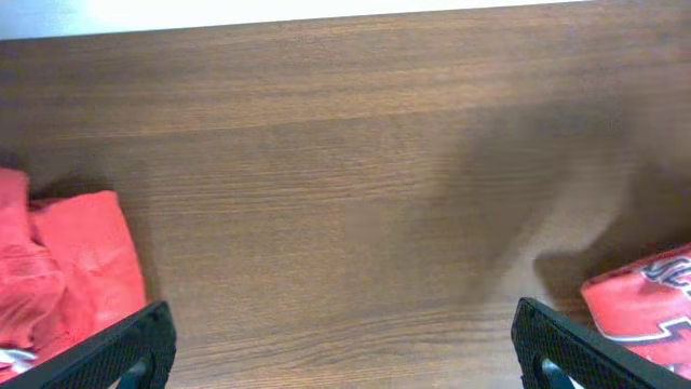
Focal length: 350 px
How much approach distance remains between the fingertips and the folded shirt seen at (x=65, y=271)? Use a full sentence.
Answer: Along the gripper's pointing direction, the folded shirt seen at (x=65, y=271) lies ahead of the fingertips by 20.2 cm.
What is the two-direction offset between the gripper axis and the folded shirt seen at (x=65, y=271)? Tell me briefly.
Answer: Go 27.8 cm to the left and 14.6 cm down.
